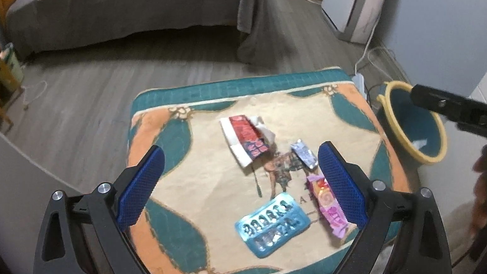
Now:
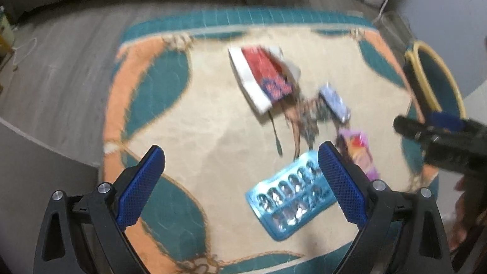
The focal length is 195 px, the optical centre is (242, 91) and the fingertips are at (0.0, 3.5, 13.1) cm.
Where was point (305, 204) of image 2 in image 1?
[280, 231]
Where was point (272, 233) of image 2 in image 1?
[255, 252]
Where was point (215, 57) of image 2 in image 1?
[210, 125]
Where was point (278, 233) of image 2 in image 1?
[260, 252]
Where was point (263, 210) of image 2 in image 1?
[248, 235]
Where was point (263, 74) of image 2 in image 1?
[246, 138]
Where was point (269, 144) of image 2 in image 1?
[251, 189]
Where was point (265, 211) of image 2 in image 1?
[249, 236]
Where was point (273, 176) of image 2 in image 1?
[254, 212]
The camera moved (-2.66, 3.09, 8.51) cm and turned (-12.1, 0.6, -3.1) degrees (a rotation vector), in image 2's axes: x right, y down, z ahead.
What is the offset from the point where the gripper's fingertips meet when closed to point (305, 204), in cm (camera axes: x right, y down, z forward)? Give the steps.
Match in image 1: (280, 231)
Lens distortion: too large to triangulate
Depth by eye: about 17.5 cm
Right of the camera: about 6.7 cm
Down from the camera: about 12.0 cm
Offset = (right, down, depth) - fingertips = (6.7, 12.0, 17.5) - (0.0, 3.5, 13.1) = (6.7, 8.5, 4.4) cm
Between the fingers? no
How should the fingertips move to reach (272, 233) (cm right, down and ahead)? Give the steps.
Match in image 1: (255, 252)
Lens distortion: too large to triangulate
Depth by eye: about 16.1 cm
Right of the camera: about 3.1 cm
Down from the camera: about 14.6 cm
Offset = (right, down, depth) - fingertips = (3.1, 14.6, 16.1) - (0.0, 3.5, 13.1) = (3.1, 11.1, 3.0) cm
Between the fingers? no
